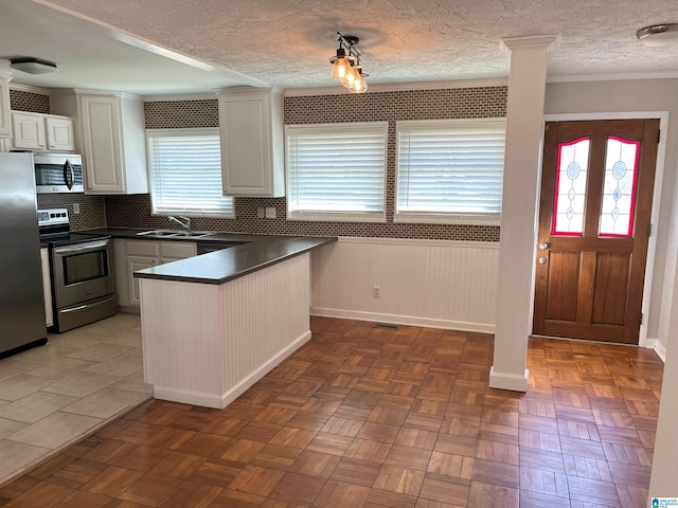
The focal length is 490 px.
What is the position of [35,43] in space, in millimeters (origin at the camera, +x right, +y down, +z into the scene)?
(-2028, -1405, 3256)

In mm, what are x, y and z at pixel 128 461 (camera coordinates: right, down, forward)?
(-1110, 1099, 2572)

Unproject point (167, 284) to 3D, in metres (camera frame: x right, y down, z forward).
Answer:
(-1.11, 0.20, 3.16)

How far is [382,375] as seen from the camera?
3.74 metres

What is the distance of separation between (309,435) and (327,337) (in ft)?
5.93

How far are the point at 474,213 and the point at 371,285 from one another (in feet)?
4.18

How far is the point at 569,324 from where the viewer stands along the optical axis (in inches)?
180

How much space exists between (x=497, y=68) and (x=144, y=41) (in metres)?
2.70

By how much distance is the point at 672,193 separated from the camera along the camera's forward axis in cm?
413

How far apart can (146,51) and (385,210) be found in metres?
2.59

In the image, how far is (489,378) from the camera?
11.6 feet

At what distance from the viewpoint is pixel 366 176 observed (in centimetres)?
502

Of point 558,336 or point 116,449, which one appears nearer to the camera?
point 116,449

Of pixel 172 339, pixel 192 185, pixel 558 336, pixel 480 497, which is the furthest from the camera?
pixel 192 185

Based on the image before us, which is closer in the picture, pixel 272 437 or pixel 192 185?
pixel 272 437

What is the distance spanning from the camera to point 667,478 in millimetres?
1164

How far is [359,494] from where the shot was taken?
2.31 m

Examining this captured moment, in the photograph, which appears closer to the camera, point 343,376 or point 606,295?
point 343,376

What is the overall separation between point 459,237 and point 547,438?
229 cm

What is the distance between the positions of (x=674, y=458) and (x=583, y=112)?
3778 millimetres

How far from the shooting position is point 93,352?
164 inches

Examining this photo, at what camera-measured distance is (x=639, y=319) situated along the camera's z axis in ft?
14.4

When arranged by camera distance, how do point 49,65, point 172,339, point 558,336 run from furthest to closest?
point 558,336, point 49,65, point 172,339
